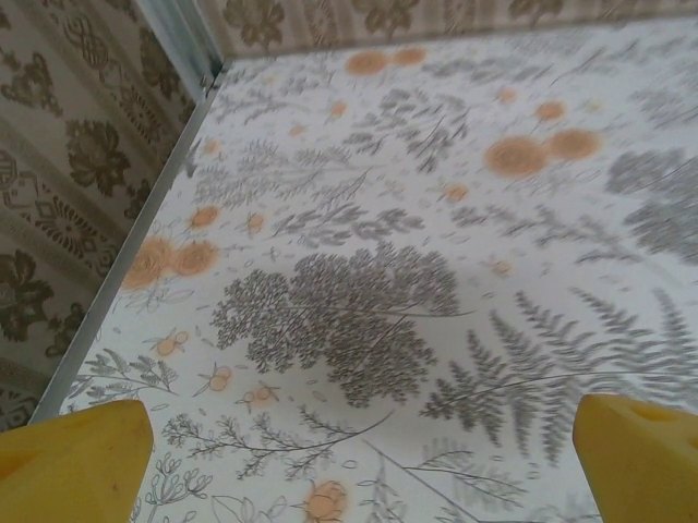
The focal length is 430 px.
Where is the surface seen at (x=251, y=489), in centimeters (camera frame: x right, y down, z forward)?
(-5.2, 11.7, 21.6)

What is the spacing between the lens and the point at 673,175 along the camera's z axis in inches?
10.60

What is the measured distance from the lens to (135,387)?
0.261 meters

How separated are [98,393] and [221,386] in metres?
0.083

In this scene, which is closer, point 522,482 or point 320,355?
point 522,482

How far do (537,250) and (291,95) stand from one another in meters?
0.264

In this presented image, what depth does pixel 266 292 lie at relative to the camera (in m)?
0.281

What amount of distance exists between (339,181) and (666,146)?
22.5 cm

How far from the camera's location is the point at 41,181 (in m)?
0.327

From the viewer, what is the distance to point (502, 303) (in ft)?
0.804

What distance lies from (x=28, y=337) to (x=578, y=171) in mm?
417

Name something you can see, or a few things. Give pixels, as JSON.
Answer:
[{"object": "metal rail", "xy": [132, 251]}]

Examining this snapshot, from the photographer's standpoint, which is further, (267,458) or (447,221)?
(447,221)

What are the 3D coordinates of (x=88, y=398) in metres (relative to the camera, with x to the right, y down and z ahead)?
(-0.165, 0.085, 0.263)

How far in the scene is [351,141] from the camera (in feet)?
1.134

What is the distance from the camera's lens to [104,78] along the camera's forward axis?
378 millimetres

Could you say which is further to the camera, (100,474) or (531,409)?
(531,409)

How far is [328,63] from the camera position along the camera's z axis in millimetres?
413
